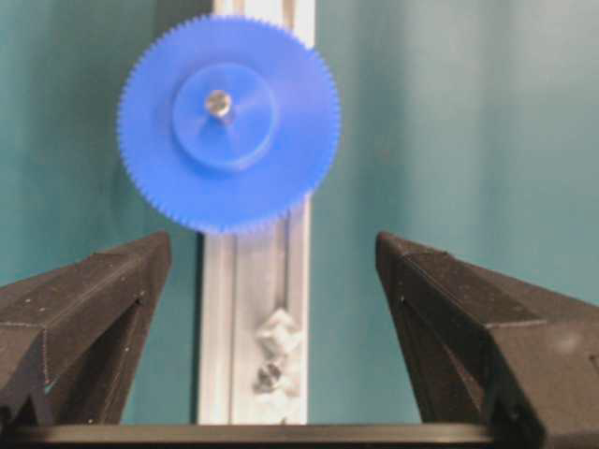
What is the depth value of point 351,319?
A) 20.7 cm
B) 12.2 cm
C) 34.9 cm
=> C
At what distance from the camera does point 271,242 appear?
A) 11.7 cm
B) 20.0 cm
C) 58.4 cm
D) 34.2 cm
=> D
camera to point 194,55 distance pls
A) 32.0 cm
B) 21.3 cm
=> A
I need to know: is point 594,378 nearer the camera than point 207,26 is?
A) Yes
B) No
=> A
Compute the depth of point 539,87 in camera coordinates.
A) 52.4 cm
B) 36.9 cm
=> B
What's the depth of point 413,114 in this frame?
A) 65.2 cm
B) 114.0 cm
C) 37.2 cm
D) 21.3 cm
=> C
